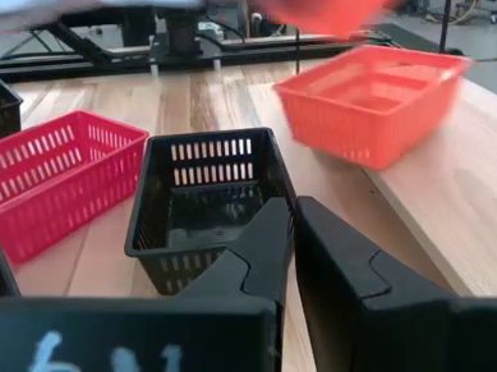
Prompt: Does aligning the hand with the black basket seen at (214,173) involve moving right? Yes or no?
Response: No.

Prompt: Fingertips: closer than 68 cm to the red basket seen at (26,210)? Yes or no?
Response: Yes.

Prompt: How far ahead of the fingertips is the black basket seen at (214,173), measured along the gripper's pointing direction? I need it in centimetres. A rough figure will do. Reply in plain English.
Response: The forward distance from the fingertips along the tool axis to the black basket seen at (214,173) is 28 cm.

